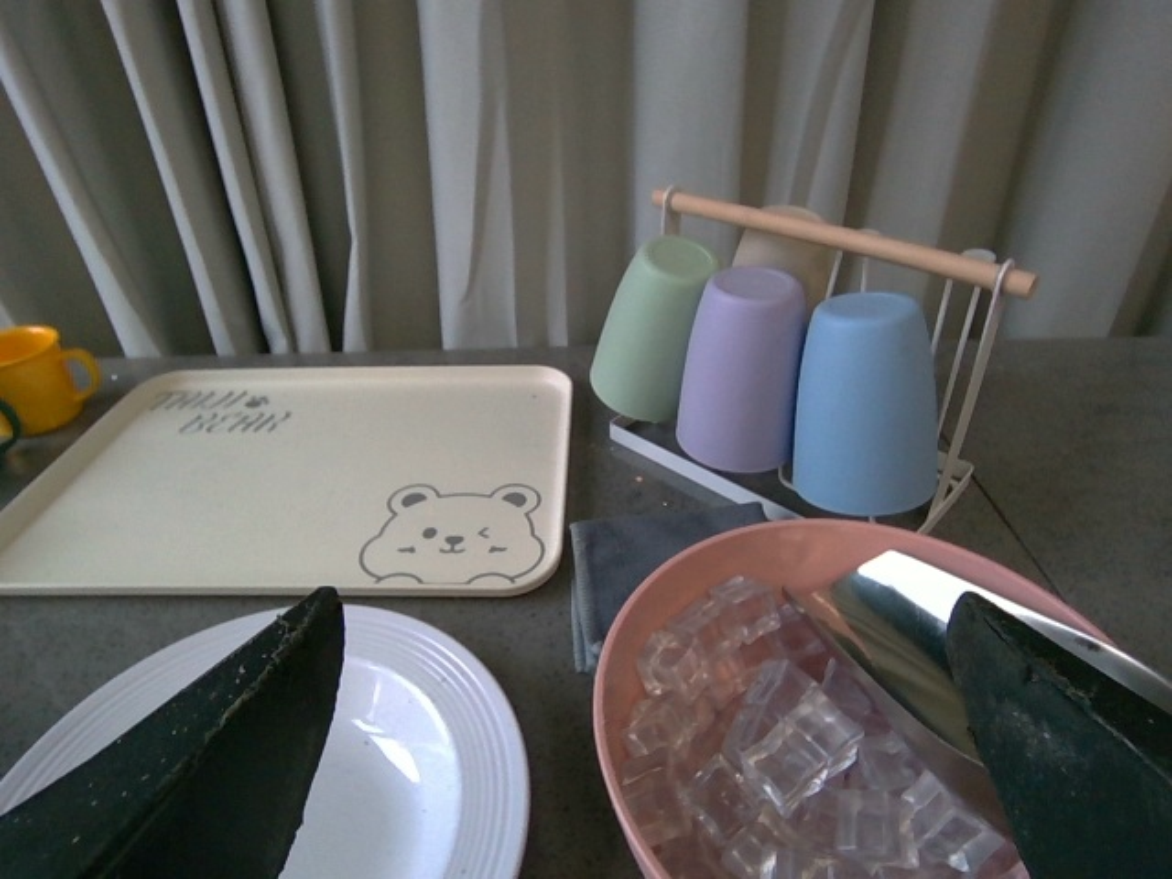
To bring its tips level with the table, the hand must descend 23.3 cm.
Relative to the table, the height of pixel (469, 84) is 23.5 cm.
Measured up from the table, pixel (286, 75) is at 23.9 cm.
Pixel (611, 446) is 0.0 cm above the table.
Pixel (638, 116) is 20.4 cm above the table.
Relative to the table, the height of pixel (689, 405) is 8.4 cm.
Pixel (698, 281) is 15.2 cm above the table.
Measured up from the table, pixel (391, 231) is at 11.3 cm.
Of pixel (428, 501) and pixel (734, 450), pixel (734, 450) is higher.
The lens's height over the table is 30.7 cm.
